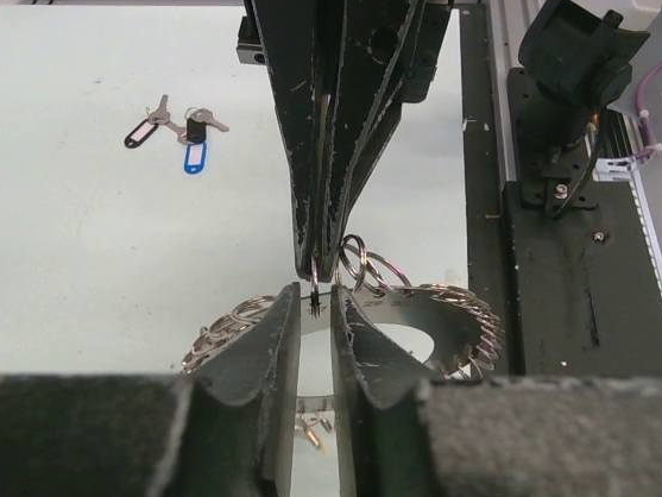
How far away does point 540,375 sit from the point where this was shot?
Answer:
Depth: 369 mm.
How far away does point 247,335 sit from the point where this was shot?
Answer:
Depth: 101 mm.
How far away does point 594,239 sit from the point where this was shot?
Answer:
Depth: 426 mm.
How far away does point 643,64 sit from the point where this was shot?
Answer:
Depth: 546 mm.
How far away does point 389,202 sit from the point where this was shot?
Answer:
Depth: 464 mm.
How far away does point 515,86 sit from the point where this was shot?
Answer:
Depth: 521 mm.
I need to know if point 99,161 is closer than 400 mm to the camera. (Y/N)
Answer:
N
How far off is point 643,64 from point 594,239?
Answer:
roughly 271 mm
